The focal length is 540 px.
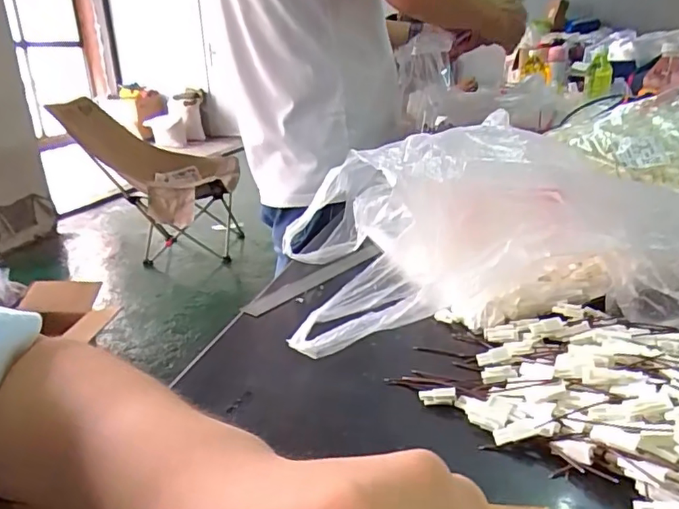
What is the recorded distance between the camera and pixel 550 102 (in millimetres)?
1035

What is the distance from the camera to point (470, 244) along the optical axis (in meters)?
0.41

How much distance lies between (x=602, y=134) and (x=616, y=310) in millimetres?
343

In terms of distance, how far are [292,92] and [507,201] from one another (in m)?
0.65

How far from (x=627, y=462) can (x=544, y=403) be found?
0.06m

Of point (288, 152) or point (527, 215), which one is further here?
point (288, 152)

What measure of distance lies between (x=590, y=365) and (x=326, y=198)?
333 mm

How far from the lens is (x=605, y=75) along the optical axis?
1.69 meters

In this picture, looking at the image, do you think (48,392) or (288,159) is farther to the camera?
(288,159)

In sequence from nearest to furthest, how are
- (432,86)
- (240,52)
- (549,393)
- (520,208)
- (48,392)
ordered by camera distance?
(48,392) < (549,393) < (520,208) < (240,52) < (432,86)

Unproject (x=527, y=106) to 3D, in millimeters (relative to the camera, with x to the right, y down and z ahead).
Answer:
(352, -277, 1010)

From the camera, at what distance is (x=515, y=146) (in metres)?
0.44

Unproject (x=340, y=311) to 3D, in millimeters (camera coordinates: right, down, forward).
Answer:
(1, 49, 465)

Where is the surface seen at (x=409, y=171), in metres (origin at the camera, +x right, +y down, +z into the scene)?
(0.052, -0.062, 0.403)

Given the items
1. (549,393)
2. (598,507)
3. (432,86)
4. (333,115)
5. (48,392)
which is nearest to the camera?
(48,392)

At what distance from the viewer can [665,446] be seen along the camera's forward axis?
30.2cm

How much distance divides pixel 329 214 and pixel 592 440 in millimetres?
683

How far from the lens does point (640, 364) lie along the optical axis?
1.175ft

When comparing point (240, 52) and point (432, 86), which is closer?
point (240, 52)

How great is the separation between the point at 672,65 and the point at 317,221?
83.3 cm

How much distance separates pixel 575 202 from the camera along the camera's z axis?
40.2cm

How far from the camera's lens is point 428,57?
95.2cm

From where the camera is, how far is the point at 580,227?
418mm
